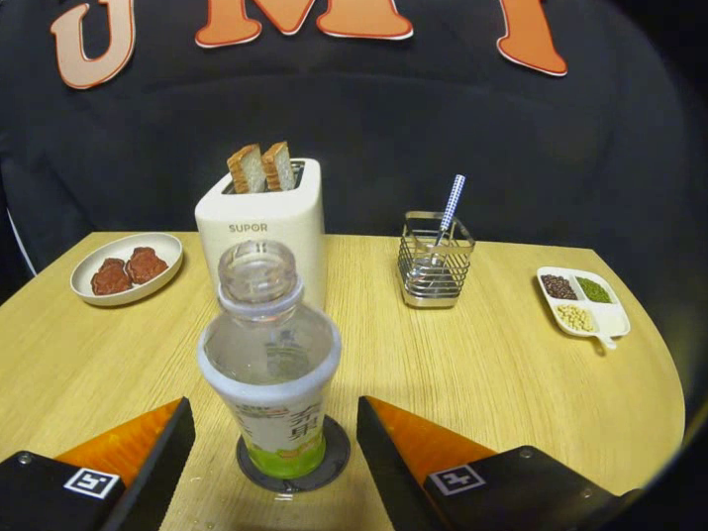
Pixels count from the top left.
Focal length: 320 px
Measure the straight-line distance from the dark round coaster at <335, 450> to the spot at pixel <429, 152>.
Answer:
Best guess: 47.6 centimetres.
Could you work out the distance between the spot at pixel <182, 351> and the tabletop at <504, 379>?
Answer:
About 35.3 centimetres.
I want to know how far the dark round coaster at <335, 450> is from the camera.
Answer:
Approximately 21.3 centimetres.
